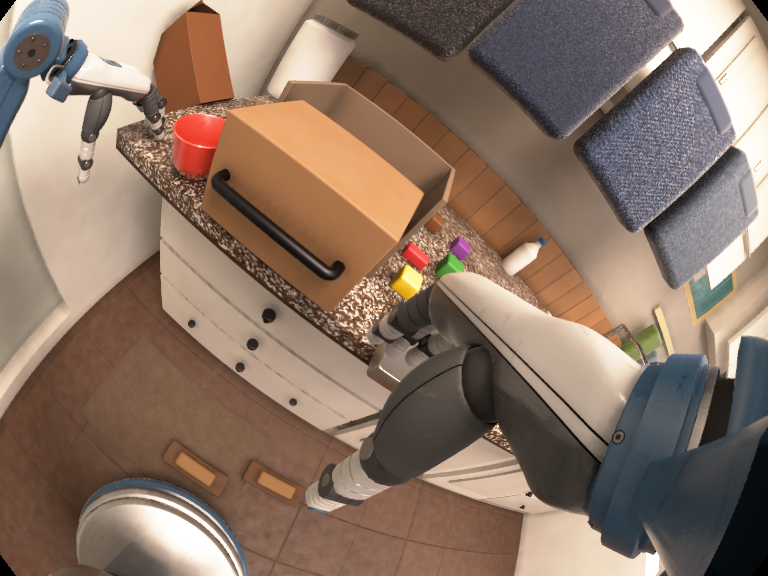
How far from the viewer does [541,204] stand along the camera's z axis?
3.100 feet

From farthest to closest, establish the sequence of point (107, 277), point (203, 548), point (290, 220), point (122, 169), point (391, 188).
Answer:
1. point (107, 277)
2. point (122, 169)
3. point (203, 548)
4. point (391, 188)
5. point (290, 220)

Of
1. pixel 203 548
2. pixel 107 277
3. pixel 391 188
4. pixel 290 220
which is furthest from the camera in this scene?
pixel 107 277

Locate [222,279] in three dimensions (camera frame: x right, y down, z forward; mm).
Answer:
(-427, -22, 661)

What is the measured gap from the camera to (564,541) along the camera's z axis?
1071mm

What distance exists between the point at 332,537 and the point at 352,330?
112.8 centimetres

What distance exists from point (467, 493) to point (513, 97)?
1.746 meters

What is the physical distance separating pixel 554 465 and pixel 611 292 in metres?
1.427

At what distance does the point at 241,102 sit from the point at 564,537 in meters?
2.799

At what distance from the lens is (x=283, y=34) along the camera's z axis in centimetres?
73.8

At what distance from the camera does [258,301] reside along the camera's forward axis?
2.179 ft

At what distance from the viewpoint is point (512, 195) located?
0.885 metres

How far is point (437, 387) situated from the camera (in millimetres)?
99

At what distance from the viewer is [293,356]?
2.528 ft

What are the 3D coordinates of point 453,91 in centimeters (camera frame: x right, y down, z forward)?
(24.3, -68.8, 80.0)

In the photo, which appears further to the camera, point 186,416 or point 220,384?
point 220,384

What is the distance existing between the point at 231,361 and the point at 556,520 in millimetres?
2316

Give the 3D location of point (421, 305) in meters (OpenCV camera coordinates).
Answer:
(0.026, 0.012, 0.190)

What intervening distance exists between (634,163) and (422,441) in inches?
28.02

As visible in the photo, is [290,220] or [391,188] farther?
[391,188]

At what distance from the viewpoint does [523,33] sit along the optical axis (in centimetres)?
33.1

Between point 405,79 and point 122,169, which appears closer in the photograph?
point 122,169

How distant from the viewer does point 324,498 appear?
0.133 m
